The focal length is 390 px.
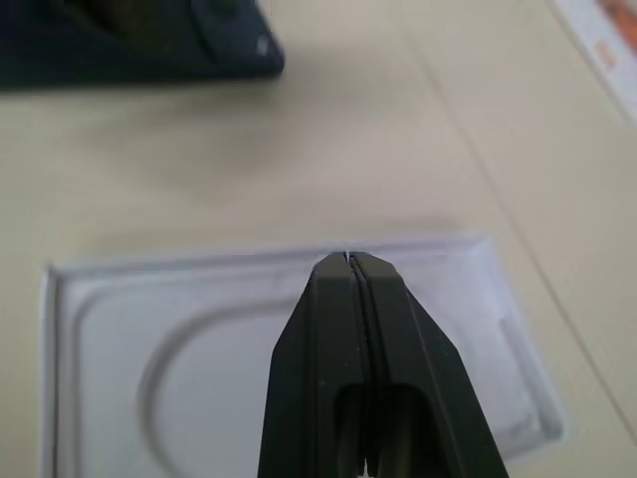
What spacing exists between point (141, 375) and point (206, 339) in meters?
0.027

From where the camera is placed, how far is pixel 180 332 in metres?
0.157

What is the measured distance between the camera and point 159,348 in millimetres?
152

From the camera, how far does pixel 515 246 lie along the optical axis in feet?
0.811

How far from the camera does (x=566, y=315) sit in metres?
0.242

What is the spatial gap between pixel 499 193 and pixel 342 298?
9.07 inches

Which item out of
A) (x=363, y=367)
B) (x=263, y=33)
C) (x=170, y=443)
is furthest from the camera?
(x=263, y=33)

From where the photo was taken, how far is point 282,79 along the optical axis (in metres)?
0.242

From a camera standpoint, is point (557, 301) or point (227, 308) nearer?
point (227, 308)

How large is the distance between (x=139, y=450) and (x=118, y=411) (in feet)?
0.050

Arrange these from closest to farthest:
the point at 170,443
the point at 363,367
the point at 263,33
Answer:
the point at 363,367, the point at 170,443, the point at 263,33

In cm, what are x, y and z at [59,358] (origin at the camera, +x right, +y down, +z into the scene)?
(-9.1, 4.3, 13.9)

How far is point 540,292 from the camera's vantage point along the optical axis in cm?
24.0

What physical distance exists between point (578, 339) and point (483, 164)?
125 mm

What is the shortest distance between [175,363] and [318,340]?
0.360ft

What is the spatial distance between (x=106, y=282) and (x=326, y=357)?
127 millimetres

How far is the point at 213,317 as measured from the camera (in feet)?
0.532

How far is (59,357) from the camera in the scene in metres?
0.139

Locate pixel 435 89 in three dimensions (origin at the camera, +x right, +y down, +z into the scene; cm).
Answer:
(9.0, -11.0, 29.1)

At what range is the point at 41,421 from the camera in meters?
0.129

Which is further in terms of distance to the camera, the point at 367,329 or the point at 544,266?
the point at 544,266

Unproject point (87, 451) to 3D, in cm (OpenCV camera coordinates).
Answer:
(-7.6, 7.2, 13.1)

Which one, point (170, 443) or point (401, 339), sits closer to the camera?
point (401, 339)
